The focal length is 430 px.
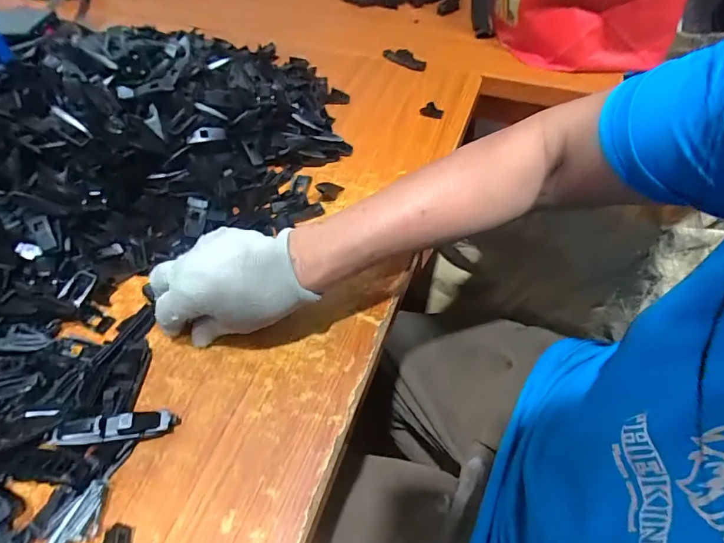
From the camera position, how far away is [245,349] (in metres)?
0.38

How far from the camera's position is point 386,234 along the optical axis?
32.8 centimetres

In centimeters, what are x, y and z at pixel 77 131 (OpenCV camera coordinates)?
(-25.8, -12.7, 40.0)

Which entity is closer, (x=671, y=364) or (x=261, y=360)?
(x=671, y=364)

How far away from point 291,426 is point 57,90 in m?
0.39

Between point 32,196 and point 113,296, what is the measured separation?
0.11 meters

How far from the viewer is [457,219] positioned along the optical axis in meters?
0.33

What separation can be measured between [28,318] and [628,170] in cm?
47.8

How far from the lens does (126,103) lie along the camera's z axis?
0.46 metres

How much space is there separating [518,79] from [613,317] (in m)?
0.38

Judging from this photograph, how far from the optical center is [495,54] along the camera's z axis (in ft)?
2.20

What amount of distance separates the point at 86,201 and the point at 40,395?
17.7 cm

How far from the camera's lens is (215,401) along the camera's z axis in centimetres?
35.2

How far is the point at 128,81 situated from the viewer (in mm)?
449

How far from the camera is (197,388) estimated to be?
1.175 ft

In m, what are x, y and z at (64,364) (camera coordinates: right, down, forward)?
(-0.235, 0.073, 0.348)

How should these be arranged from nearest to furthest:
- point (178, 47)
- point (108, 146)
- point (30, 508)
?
point (30, 508)
point (108, 146)
point (178, 47)

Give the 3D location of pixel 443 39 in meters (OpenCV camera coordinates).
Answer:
(0.141, -0.396, 0.719)

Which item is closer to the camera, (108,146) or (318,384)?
(318,384)

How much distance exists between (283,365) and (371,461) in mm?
165

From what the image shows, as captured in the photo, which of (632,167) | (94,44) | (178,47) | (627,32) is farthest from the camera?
(627,32)

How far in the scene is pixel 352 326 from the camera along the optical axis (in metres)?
0.39

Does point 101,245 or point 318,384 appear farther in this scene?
point 101,245
